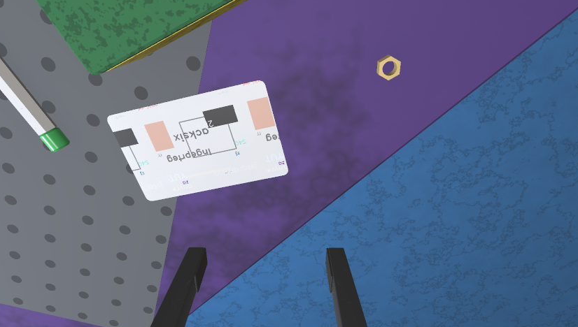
Checking the spot at (311, 321) against the nut near (393, 72), the farther from the camera turns out to be the spot at (311, 321).
The camera is separated from the spot at (411, 242) by 1024 mm.
The nut near (393, 72) and the card near (201, 141) are 103 mm apart.
In this image, the depth of the card near (201, 141) is roughly 177 mm.
Seen from the camera, of the spot at (210, 35) and the spot at (365, 165) the further one is the spot at (365, 165).
The z-distance from the camera to the spot at (3, 174) is 191 mm.
